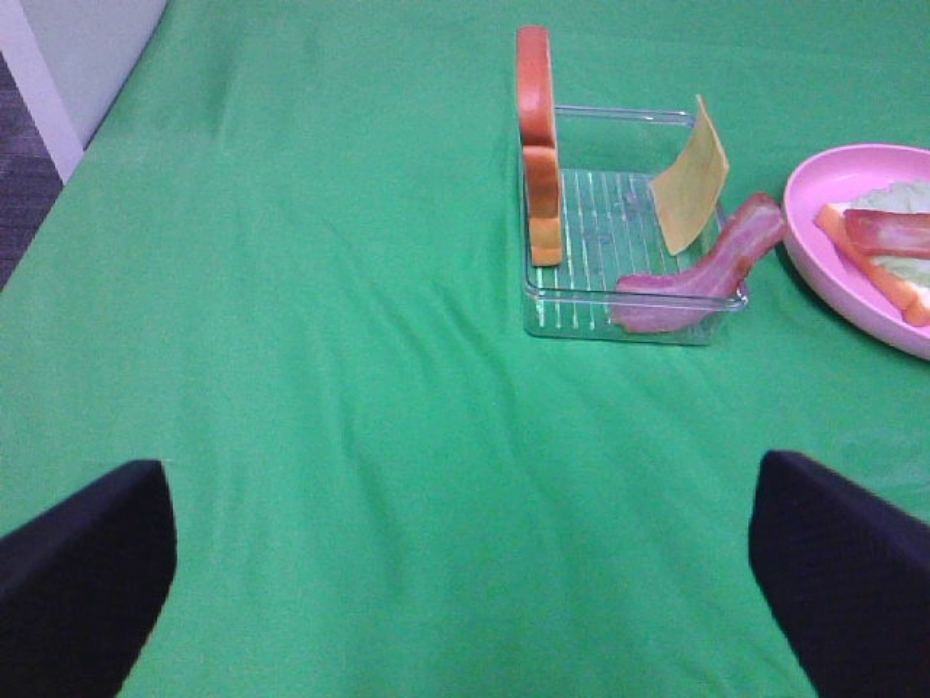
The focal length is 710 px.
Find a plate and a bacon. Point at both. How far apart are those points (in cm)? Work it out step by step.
Plate: pixel (844, 173), depth ~ 56.3 cm
Bacon: pixel (757, 226), depth ~ 42.8 cm
Difference across the image ~ 13.5 cm
Depth difference = 56.3 - 42.8 = 13.5 cm
Distance = sqrt(difference across the image**2 + depth difference**2) = sqrt(13.5**2 + 13.5**2) = 19.1 cm
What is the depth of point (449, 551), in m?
0.37
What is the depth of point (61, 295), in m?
0.47
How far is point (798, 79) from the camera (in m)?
0.68
